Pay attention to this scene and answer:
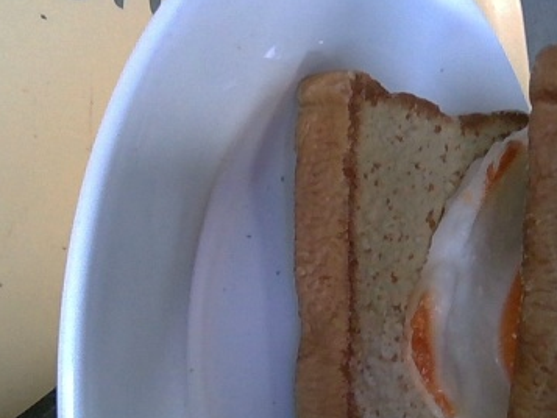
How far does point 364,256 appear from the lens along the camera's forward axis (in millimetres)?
133

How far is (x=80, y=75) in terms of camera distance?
121 millimetres

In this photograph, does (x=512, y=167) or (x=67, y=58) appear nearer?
(x=67, y=58)

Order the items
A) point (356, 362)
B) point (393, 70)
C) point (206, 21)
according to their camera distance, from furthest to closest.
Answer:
point (393, 70) → point (356, 362) → point (206, 21)

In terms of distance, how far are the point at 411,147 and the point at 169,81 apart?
0.068m

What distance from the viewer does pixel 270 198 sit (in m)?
0.141

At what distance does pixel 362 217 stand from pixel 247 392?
45 millimetres

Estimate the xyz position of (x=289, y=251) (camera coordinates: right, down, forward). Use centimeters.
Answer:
(0.3, 1.0, 14.4)

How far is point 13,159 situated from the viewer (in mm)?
109

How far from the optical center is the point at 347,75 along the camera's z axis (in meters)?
0.130

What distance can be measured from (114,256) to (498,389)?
97 mm

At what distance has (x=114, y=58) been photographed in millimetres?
128

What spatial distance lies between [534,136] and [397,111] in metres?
0.030

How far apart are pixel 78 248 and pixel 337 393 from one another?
75 millimetres

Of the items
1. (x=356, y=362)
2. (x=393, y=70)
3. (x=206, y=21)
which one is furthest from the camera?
(x=393, y=70)

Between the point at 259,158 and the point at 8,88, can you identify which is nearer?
the point at 8,88

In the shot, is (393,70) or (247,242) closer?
(247,242)

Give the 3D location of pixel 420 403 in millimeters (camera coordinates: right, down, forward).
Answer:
(33, 46, 143)

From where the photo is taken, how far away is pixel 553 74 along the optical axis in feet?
0.400

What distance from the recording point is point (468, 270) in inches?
5.52

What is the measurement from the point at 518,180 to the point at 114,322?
9.9 cm

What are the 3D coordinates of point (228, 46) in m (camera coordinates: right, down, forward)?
(-0.008, -0.028, 0.108)

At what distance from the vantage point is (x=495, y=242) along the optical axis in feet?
0.459
